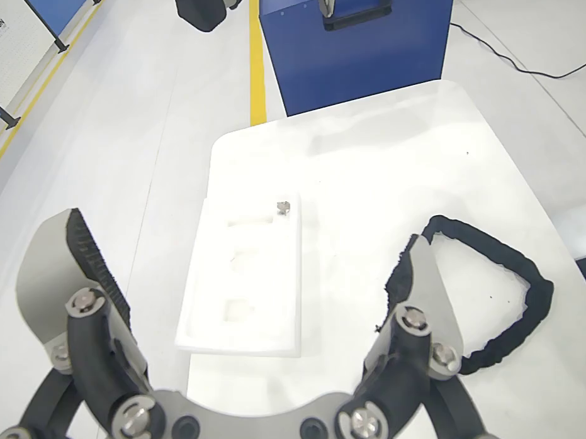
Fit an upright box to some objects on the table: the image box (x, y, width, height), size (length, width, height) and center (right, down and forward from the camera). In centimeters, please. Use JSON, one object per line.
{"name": "white foam tray", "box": [176, 193, 125, 164], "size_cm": [29.5, 20.3, 4.4], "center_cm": [-8.8, 8.8, 54.4]}

